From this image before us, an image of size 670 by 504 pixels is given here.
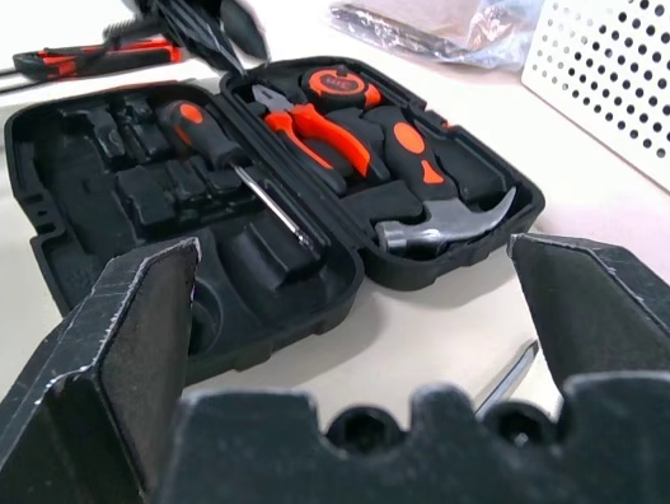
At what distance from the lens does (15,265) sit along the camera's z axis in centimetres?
26.2

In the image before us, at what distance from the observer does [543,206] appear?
1.055ft

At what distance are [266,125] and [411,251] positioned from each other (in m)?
0.14

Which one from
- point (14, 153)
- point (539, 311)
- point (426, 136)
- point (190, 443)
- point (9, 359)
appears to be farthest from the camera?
point (426, 136)

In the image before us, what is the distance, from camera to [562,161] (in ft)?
1.37

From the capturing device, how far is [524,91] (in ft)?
1.69

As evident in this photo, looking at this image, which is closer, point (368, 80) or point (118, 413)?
point (118, 413)

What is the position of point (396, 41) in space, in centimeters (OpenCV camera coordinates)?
(6.6, -22.8, 53.7)

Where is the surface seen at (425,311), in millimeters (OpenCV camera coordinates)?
(49, 32, 275)

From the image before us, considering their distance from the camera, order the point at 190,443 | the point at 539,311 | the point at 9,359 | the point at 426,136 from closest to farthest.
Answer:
the point at 190,443 → the point at 539,311 → the point at 9,359 → the point at 426,136

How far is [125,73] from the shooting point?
1.409ft

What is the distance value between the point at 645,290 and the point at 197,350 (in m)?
0.18

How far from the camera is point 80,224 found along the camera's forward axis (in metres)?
0.28

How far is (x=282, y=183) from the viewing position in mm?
307

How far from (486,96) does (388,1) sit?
0.18m

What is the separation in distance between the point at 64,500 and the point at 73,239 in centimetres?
22.0

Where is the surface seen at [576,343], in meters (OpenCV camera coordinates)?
(0.039, 0.015, 0.082)

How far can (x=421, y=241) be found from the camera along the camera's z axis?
28.8cm

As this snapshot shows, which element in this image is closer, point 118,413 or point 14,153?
point 118,413

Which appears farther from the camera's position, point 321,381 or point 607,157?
point 607,157

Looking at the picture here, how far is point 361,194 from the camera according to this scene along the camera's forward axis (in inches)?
12.22

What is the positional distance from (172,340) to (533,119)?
468 mm

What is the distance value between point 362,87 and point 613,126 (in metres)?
0.21
